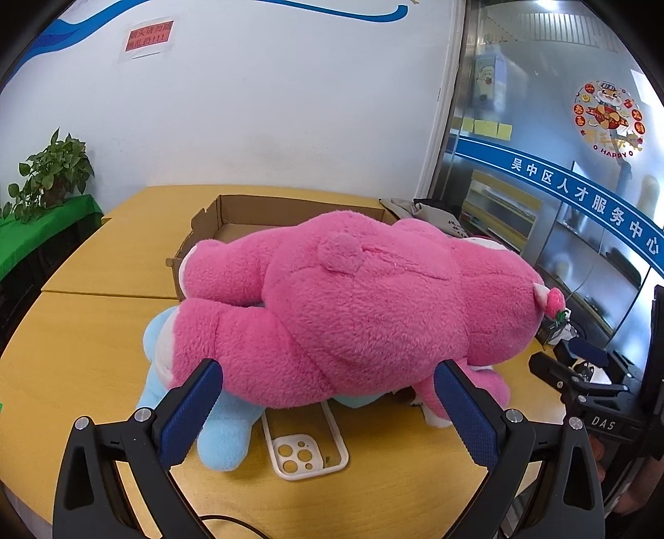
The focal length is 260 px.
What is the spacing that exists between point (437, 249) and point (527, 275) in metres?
0.089

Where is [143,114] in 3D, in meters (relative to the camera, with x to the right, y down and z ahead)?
(-0.795, -0.738, 0.688)

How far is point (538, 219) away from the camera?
663 mm

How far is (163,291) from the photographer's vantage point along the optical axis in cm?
37.6

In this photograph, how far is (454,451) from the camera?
0.233 metres

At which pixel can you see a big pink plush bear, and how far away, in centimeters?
(352, 307), 14.7 centimeters

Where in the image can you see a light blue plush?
(220, 427)

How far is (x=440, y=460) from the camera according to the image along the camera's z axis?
0.223 metres

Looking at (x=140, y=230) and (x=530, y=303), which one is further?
(x=140, y=230)

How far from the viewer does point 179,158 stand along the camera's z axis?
0.865 meters

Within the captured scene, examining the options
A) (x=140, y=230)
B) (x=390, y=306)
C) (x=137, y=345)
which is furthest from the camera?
(x=140, y=230)

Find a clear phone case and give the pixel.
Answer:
(305, 444)

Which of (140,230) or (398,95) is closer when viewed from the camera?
(140,230)

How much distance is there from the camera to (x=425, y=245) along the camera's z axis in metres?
0.193

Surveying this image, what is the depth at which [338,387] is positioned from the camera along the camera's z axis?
0.163 m

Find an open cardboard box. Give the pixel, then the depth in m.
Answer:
[232,216], 0.588 m

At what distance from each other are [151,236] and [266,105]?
0.714 metres

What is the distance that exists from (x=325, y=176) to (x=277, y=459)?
109.2cm

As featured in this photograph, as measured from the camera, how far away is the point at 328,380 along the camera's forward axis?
0.532 ft

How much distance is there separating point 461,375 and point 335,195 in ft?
3.540

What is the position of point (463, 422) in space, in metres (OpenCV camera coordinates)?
(0.051, 0.052, 0.076)
